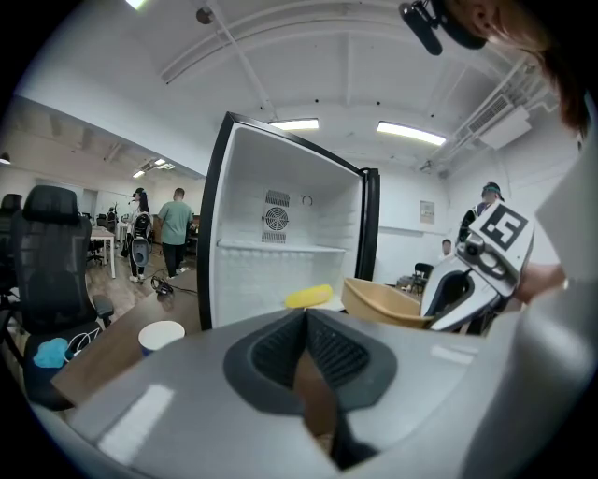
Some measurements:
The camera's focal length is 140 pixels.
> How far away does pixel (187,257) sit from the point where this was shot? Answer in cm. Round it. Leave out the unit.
336
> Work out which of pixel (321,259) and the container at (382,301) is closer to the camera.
container at (382,301)
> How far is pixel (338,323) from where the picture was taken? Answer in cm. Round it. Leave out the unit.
8
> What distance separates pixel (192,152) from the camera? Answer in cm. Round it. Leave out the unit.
231
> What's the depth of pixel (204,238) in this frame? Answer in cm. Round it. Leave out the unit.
21
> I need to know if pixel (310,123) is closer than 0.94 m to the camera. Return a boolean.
False
